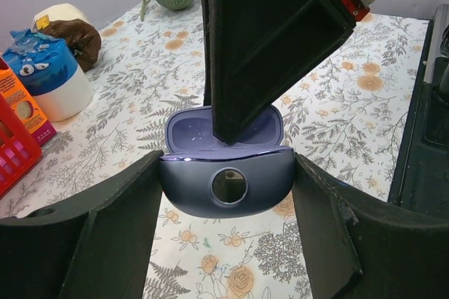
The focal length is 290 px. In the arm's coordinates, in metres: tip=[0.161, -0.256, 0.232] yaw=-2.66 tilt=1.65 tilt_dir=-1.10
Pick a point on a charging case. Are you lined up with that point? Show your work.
Charging case: at (229, 179)
Going straight down, the gripper lands at: (251, 283)
Gap right in the picture ≈ 0.002 m
Gap up in the picture ≈ -0.022 m (measured parallel to the ground, though from here the point appears above the landing spot)
Picture right, in the arm's axes = (cos(yaw), sin(yaw)) = (cos(-2.66), sin(-2.66)) = (-0.886, -0.463)
Picture up, in the arm's axes = (-sin(yaw), cos(yaw)) = (0.463, -0.886)
Move = gap right × picture right + gap up × picture up = 0.002 × (-0.886, -0.463) + (-0.022) × (0.463, -0.886) = (-0.012, 0.019) m
Target = tip + move = (0.161, -0.256) + (-0.012, 0.019) = (0.149, -0.237) m
Length of the move = √((-0.012)² + 0.019²) = 0.022 m
Lined up (within 0.02 m)? 0.022 ≥ 0.02, so no
